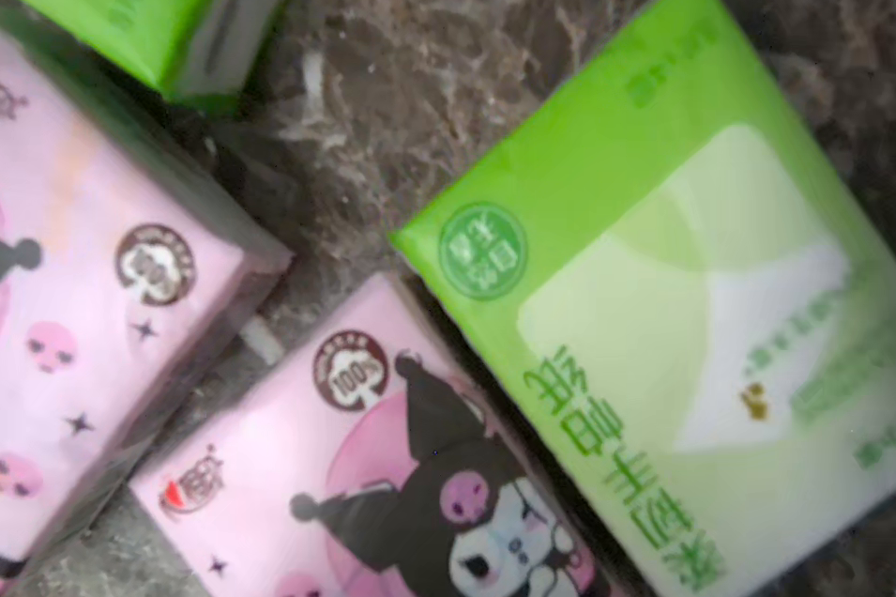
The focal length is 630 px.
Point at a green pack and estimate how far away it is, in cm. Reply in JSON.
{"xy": [695, 296], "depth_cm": 8.5}
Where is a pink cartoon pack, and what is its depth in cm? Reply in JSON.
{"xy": [396, 561], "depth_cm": 9.4}
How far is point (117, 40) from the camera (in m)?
0.085
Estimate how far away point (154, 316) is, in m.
0.091
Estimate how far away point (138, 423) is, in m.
0.101
